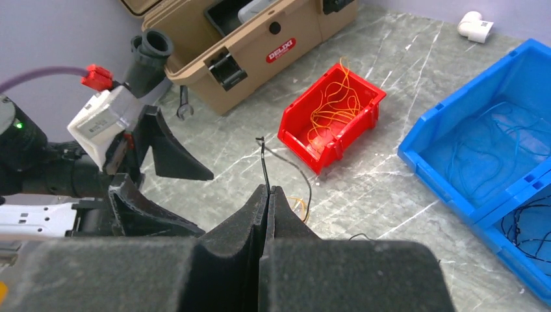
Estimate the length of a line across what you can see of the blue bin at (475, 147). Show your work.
Physical size ≈ 15.7 cm
Edge pixels: (463, 86), (533, 183)
Apparent size = √((533 − 463)² + (183 − 86)²) = 120 px
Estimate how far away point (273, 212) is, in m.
0.100
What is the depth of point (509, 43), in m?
0.538
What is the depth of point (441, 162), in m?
0.482
